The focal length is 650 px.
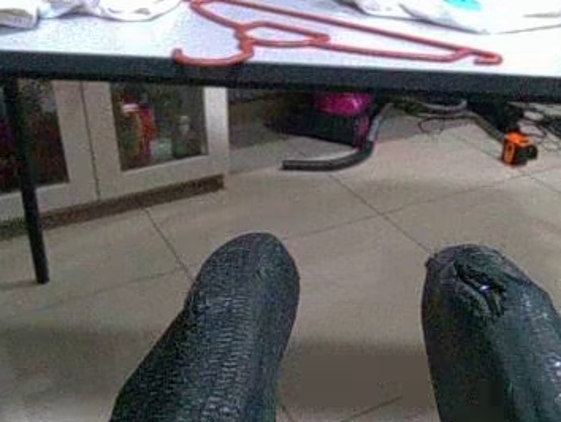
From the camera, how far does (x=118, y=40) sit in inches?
22.59

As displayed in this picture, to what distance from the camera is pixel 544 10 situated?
0.651 meters

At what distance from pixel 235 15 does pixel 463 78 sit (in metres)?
0.266

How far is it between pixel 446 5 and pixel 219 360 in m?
0.635

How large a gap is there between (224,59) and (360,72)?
109 mm

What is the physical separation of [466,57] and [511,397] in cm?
52.4

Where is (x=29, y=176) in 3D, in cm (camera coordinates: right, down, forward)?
(-53.4, -7.2, 140.2)

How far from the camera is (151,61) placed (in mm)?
533

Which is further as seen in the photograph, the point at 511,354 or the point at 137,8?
the point at 137,8

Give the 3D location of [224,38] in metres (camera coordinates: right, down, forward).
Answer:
(-0.050, -0.154, 0.587)

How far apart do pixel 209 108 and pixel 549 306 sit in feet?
5.808

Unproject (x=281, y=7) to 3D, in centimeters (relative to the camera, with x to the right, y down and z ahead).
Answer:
(0.2, -22.0, 70.5)

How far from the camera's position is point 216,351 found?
0.068 m

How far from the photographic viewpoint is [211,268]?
8.6cm

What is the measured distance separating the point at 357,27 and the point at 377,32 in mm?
24

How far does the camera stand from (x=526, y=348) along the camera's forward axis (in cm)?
6.7

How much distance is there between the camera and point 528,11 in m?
0.647

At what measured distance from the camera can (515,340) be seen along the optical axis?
0.226 ft

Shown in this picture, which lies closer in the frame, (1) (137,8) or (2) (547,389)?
(2) (547,389)

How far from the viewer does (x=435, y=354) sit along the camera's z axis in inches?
3.77
